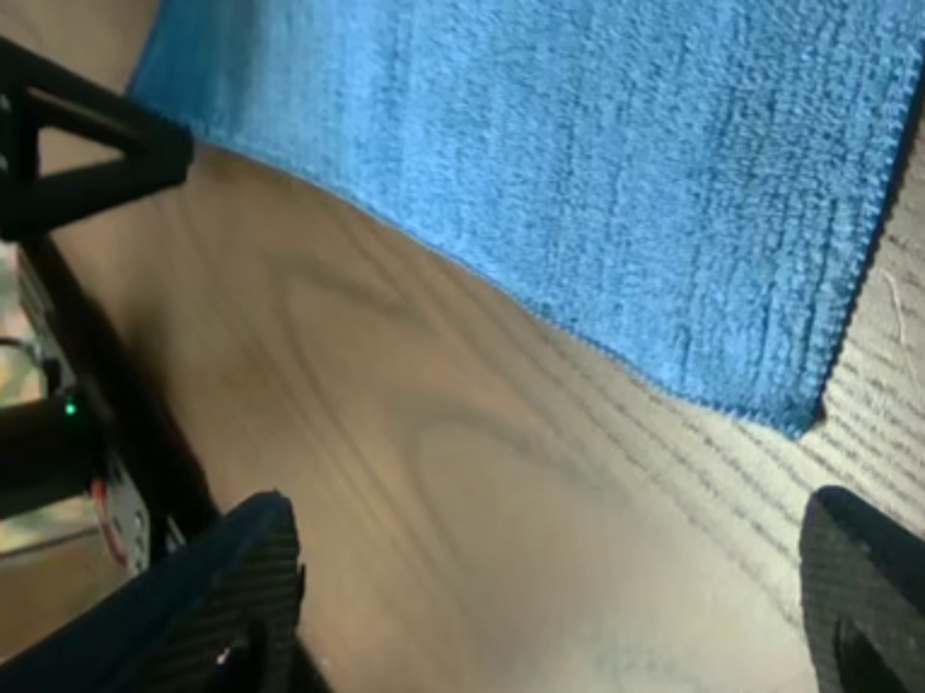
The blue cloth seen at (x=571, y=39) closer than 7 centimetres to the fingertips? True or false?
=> False.
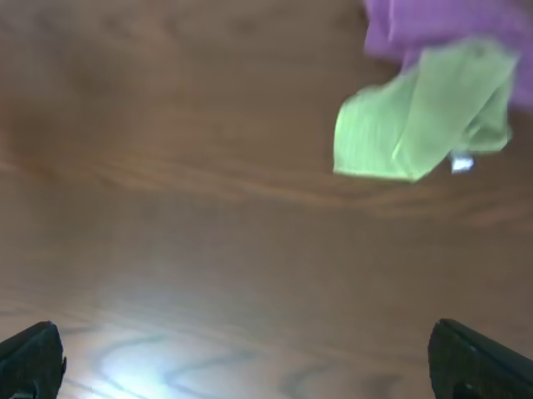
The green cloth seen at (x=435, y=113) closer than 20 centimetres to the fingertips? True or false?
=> False.
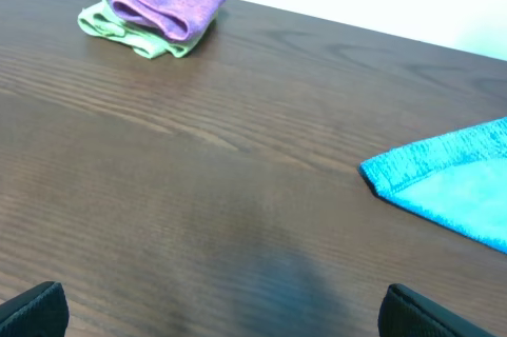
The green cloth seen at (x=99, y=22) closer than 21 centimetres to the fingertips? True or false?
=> False.
